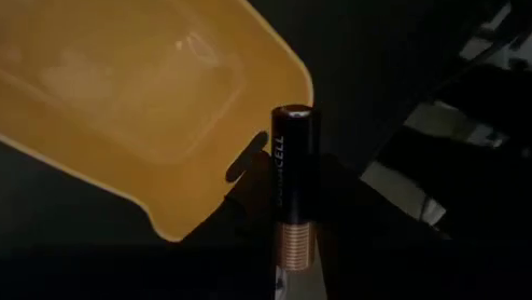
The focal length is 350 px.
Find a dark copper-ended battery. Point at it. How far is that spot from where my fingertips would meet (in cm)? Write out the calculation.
Where the fingertips would meet: at (286, 170), depth ≈ 11.0 cm
Dark copper-ended battery: at (293, 118), depth ≈ 8.4 cm
Forward = object depth - fingertip depth = 8.4 - 11.0 = -2.6 cm
Right of the fingertips ≈ -0.1 cm
Down from the fingertips ≈ -1.7 cm
Straight-line distance = √(forward² + right² + down²) = √((-2.6)² + (-0.1)² + (-1.7)²) = 3.1 cm
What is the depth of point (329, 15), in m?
0.233
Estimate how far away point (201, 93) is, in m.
0.198
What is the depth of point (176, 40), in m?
0.186
